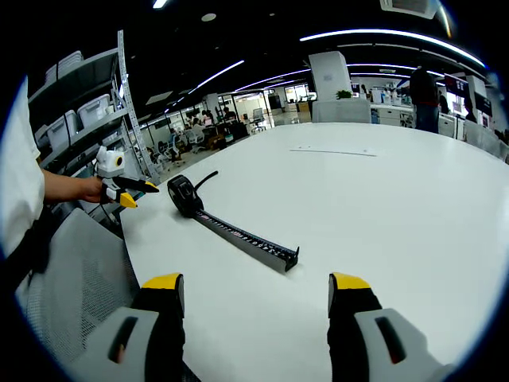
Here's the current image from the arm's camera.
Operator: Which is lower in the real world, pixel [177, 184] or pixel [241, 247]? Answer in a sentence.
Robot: Pixel [241, 247] is lower.
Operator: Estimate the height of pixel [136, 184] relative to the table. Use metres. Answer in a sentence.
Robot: Its height is 0.099 meters.
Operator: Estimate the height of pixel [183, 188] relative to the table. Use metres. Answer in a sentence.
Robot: Its height is 0.064 meters.
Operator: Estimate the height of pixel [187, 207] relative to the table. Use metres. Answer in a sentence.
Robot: Its height is 0.025 meters.
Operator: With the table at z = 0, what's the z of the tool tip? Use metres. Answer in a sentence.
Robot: The drop is 0.057 meters.
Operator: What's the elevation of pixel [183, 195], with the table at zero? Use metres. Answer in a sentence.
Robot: It's 0.051 meters up.
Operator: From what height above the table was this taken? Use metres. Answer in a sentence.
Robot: The camera is at 0.171 meters.
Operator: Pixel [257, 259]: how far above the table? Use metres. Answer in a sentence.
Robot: Its height is 0.000 meters.
